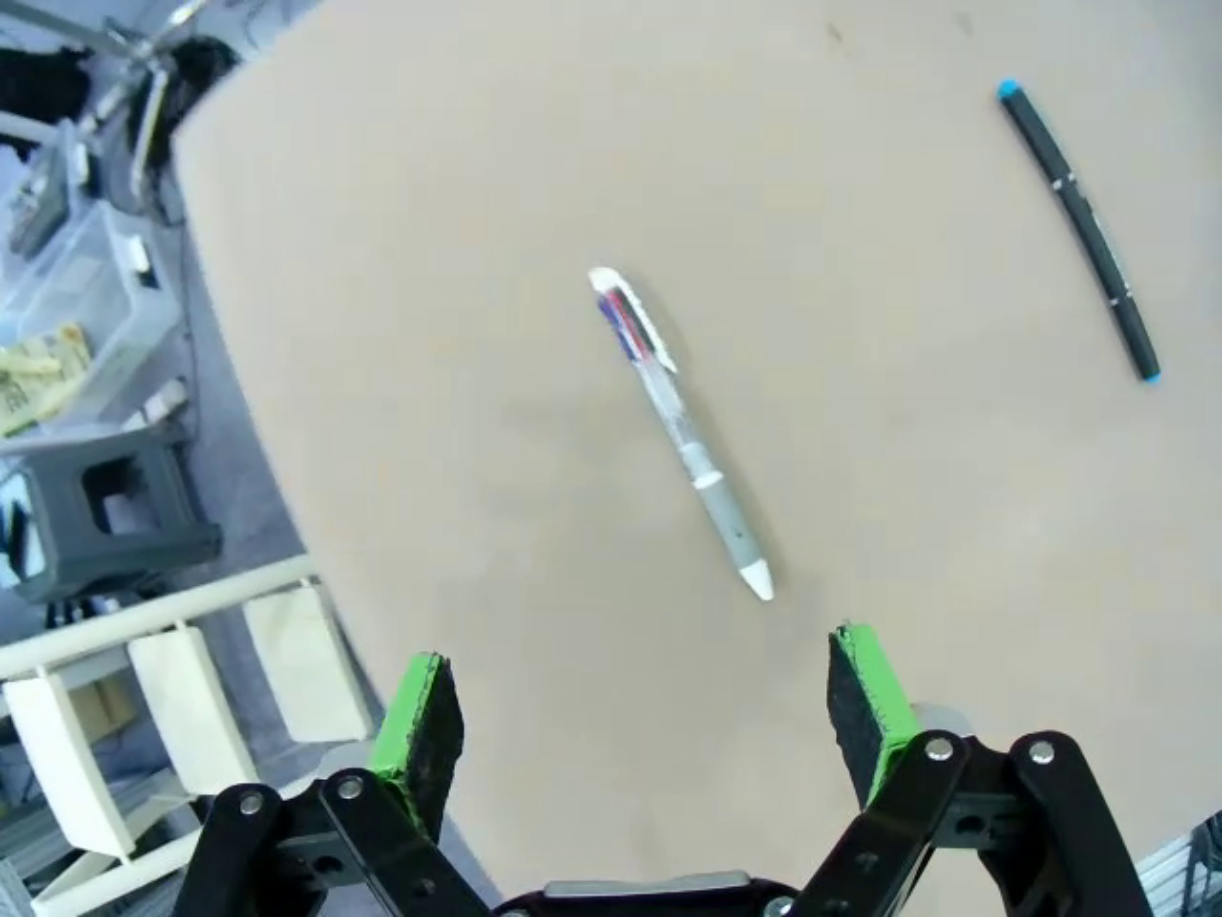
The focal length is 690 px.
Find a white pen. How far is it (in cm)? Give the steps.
Pixel: (682, 432)
Opposite edges: (601, 268), (774, 595)
Size in pixels = √((774 - 601)² + (595 - 268)²) = 370 px
Real size ≈ 14.2 cm
Distance = focal length · real size / size in pixels = 690 · 14.2 / 370 = 26.5 cm
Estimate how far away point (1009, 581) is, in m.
0.239
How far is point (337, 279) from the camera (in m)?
0.293
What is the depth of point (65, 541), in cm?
104.8
